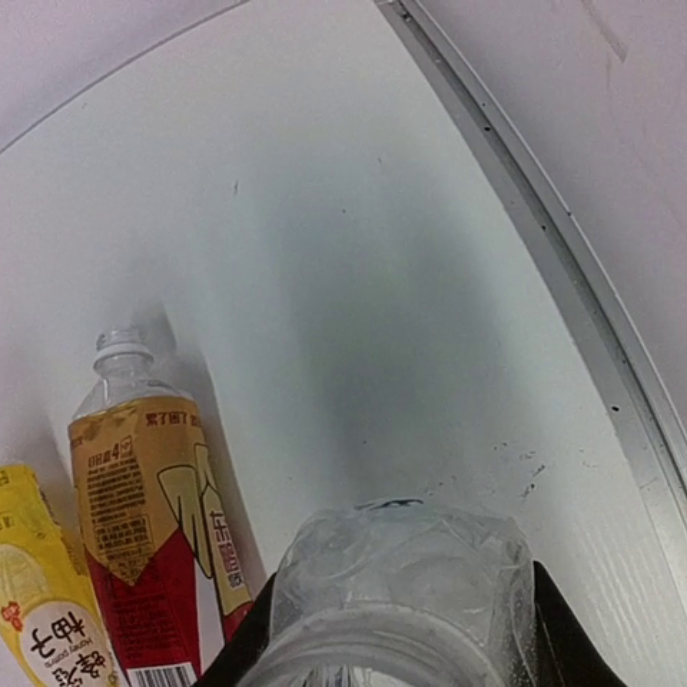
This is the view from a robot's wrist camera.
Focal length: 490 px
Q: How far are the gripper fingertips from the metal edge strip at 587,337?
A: 7.1 inches.
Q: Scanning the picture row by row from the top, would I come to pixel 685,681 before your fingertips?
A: No.
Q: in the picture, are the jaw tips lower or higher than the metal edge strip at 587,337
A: Lower.
